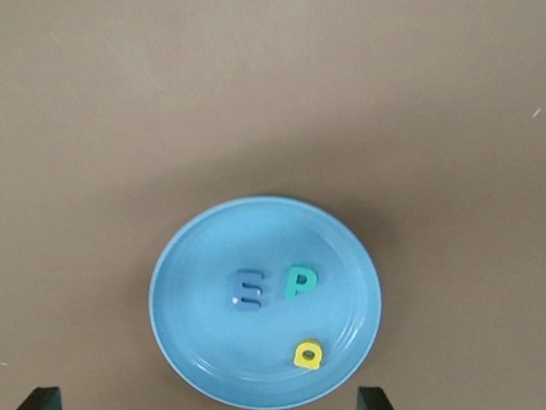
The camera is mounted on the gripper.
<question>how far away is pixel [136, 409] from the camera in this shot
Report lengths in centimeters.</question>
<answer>Around 47.3 cm.</answer>
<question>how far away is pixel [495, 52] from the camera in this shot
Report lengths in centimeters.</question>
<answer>Around 41.3 cm.</answer>
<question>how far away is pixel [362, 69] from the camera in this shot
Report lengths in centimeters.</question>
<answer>Around 41.1 cm.</answer>
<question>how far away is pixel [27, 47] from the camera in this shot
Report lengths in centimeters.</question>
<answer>Around 39.5 cm.</answer>
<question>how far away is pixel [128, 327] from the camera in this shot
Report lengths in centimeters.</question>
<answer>Around 45.3 cm.</answer>
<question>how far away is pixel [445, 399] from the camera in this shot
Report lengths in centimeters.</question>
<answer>Around 48.2 cm.</answer>
